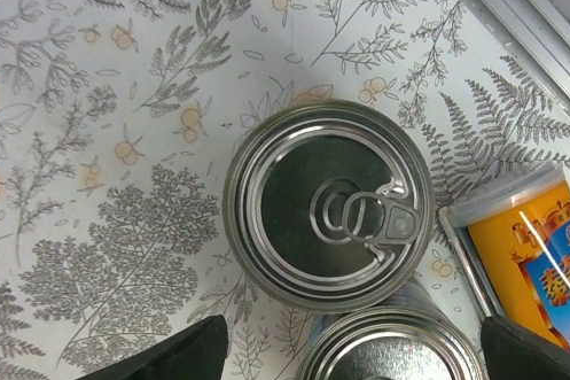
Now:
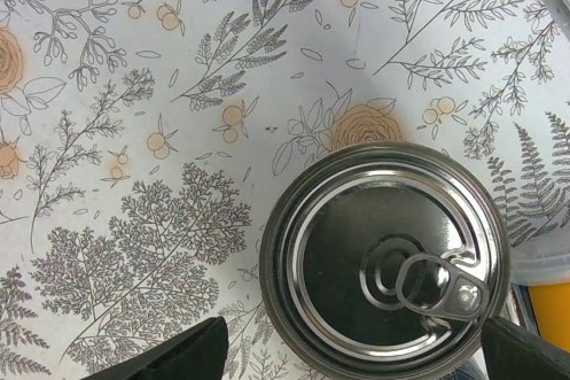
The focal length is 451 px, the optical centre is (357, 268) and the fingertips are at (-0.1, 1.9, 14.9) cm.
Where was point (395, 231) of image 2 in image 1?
[334, 176]
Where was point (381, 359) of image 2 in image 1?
[340, 288]
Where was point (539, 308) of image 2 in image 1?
[479, 244]
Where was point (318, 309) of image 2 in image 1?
[280, 253]
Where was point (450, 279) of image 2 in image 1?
[386, 210]
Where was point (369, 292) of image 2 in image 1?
[321, 231]
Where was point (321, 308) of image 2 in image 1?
[282, 252]
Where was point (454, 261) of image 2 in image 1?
[387, 194]
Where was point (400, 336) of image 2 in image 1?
[353, 266]
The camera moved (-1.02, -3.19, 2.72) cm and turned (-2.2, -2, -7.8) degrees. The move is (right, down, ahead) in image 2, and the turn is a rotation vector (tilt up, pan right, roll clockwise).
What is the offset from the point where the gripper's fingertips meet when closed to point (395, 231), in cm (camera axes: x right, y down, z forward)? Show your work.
Same point in image 1: (334, 176)
Lens distortion: small
Without the rotation = (334, 176) rotated by (2.2, 2, 7.8) degrees = (364, 157)
Parallax in y = 157 - 231 = -74 px
Pixels from centre = 157 - 268 = -111 px
Depth = (focal length * move down - pixels from centre * move ahead) / parallax = (451 * (-3.19) - (-111) * 2.72) / (-74) = (-1438.69 - (-301.92)) / (-74) = -1136.77 / (-74) = 15.4 cm
Right of the camera = (x - centre x) * depth / focal length = (395 - 357) * 15.4 / 451 = 1.3 cm
Down from the camera = (y - centre y) * depth / focal length = (231 - 268) * 15.4 / 451 = -1.3 cm
Offset = (right, down, depth) - fingertips = (1.3, -1.3, 15.4) - (-0.1, 1.9, 14.9) = (1.4, -3.2, 0.5) cm
Would closing now pinch that exact spot? no
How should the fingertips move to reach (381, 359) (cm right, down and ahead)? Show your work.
Same point in image 1: (340, 288)
Lens distortion: small
Without the rotation = (340, 288) rotated by (2.2, 2, 7.8) degrees = (354, 269)
Parallax in y = 269 - 359 = -90 px
Pixels from centre = 269 - 268 = 1 px
Depth = (focal length * move down - pixels from centre * move ahead) / parallax = (451 * (-3.19) - 1 * 2.72) / (-90) = (-1438.69 - 2.72) / (-90) = -1441.41 / (-90) = 16.0 cm
Right of the camera = (x - centre x) * depth / focal length = (381 - 357) * 16.0 / 451 = 0.9 cm
Down from the camera = (y - centre y) * depth / focal length = (359 - 268) * 16.0 / 451 = 3.2 cm
Offset = (right, down, depth) - fingertips = (0.9, 3.2, 16.0) - (-0.1, 1.9, 14.9) = (1.0, 1.3, 1.1) cm
Would closing now pinch that exact spot? maybe
